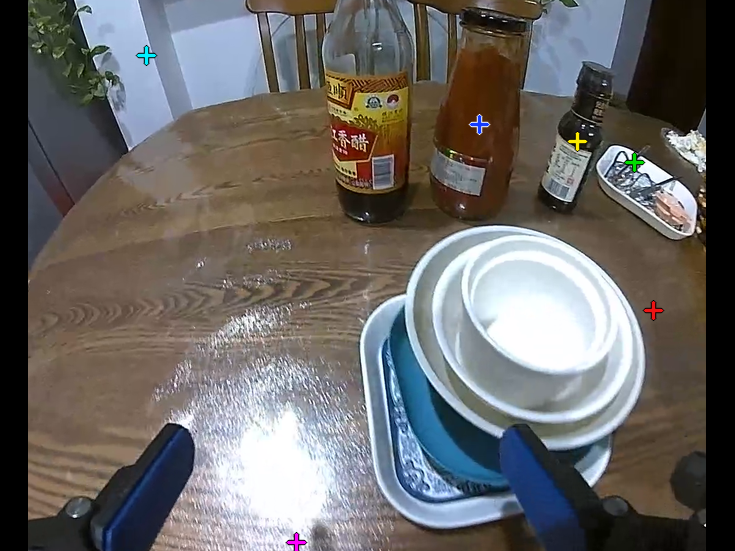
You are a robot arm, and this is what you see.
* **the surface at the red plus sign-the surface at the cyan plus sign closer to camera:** The surface at the red plus sign
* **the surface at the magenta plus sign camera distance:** 16.9 centimetres
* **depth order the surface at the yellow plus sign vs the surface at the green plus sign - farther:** The surface at the green plus sign
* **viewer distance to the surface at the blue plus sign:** 26.4 centimetres
